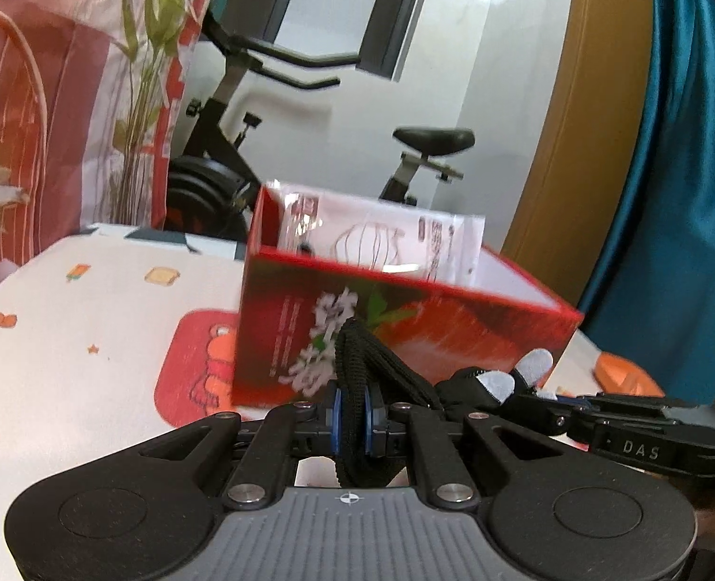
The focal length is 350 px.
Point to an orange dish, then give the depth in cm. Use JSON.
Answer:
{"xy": [626, 371], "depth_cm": 44.1}

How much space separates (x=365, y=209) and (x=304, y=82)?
86.3 cm

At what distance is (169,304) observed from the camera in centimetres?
34.0

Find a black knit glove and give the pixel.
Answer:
(404,369)

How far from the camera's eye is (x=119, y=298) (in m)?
0.318

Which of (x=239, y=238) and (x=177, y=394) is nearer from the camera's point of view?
(x=177, y=394)

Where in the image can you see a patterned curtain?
[49, 105]

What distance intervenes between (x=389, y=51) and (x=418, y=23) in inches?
7.12

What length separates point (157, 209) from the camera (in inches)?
28.95

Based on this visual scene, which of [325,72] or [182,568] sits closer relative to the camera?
[182,568]

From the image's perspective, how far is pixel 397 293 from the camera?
23.0 cm

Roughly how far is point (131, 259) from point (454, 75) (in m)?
1.247

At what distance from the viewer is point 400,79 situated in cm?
111.0

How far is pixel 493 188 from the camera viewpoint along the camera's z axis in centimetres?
94.9

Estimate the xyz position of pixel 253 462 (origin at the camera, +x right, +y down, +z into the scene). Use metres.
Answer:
(-0.022, 0.036, 0.066)

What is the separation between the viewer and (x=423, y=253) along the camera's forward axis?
428mm

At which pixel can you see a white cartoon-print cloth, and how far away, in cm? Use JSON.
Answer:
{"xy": [73, 341], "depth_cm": 23.6}

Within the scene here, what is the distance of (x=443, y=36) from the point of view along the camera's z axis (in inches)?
41.15

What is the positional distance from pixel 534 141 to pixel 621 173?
28.5 cm

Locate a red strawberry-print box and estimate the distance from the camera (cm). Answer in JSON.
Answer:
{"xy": [404, 327], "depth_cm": 24.3}

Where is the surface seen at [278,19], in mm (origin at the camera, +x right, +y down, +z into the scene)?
(-296, -1052, 1041)

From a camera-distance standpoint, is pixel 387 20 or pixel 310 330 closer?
pixel 310 330
